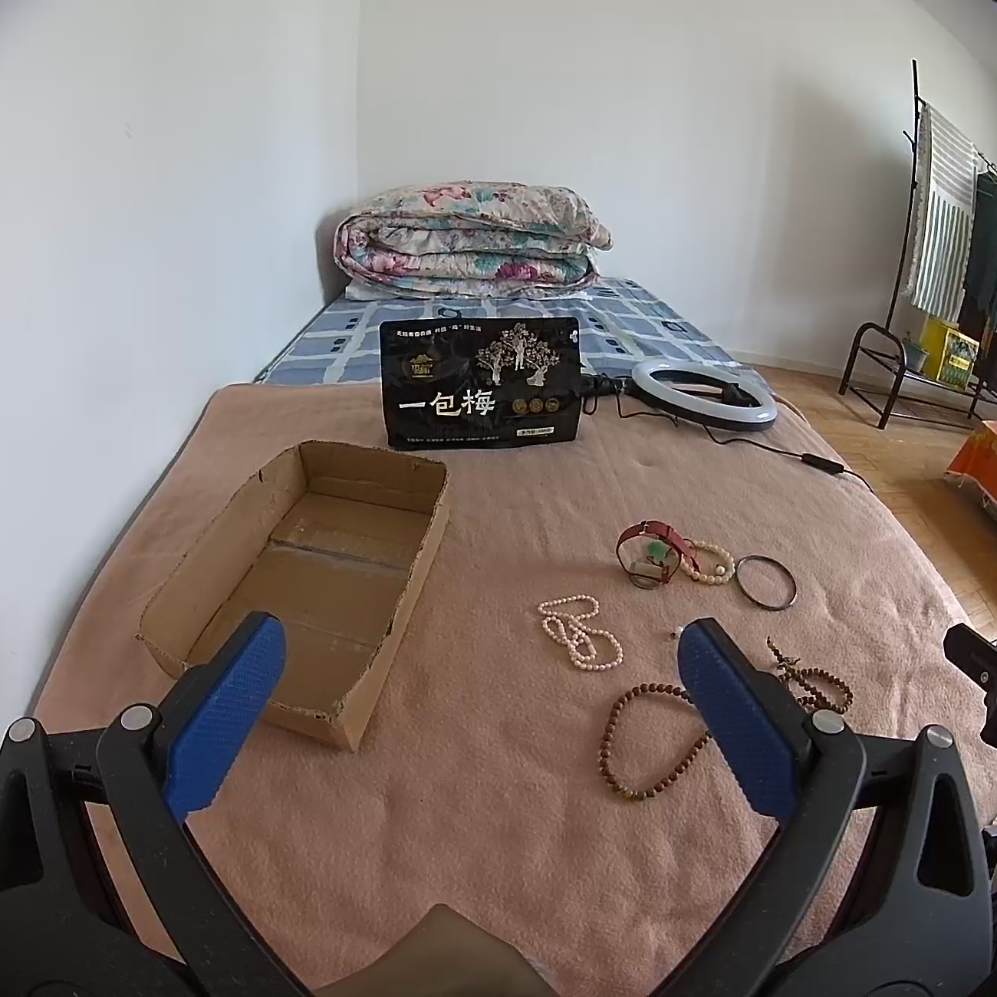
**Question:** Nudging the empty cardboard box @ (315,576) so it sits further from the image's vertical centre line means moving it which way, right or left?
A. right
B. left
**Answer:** B.

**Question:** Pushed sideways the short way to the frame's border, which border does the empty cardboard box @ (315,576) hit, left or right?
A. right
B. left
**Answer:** B.

